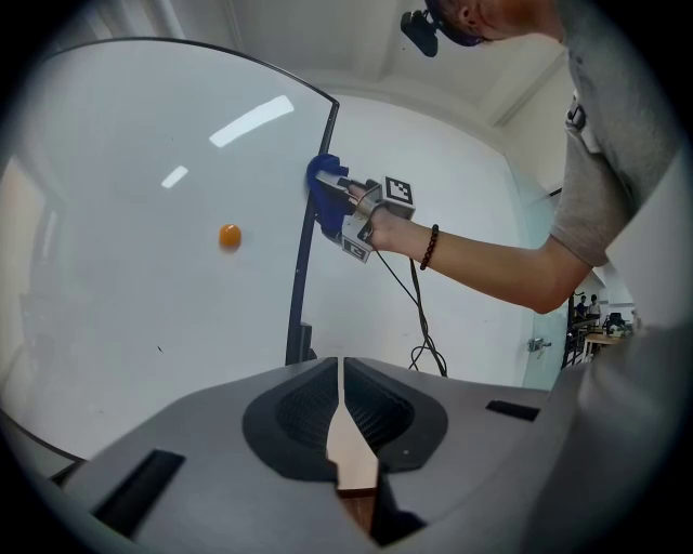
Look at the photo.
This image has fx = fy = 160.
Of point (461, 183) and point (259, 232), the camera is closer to point (259, 232).
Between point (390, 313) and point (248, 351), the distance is 0.56 m.
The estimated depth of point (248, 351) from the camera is 0.22 m.
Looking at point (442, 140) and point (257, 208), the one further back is point (442, 140).
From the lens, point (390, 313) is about 0.67 m away.
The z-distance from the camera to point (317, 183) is 0.28 m.
